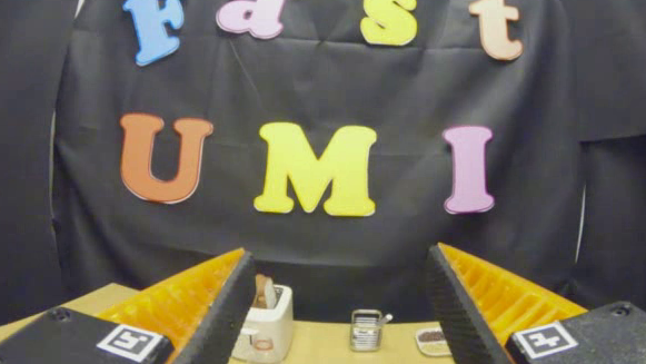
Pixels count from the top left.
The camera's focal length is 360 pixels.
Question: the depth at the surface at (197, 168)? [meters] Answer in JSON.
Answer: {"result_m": 1.052}

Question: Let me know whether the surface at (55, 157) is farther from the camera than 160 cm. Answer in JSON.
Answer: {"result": false}

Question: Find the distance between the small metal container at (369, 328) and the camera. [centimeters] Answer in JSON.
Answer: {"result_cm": 78.0}

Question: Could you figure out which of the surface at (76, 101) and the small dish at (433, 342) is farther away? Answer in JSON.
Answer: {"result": "surface at (76, 101)"}

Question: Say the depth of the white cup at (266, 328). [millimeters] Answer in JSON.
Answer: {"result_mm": 666}

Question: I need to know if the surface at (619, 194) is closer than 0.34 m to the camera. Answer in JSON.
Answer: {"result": false}

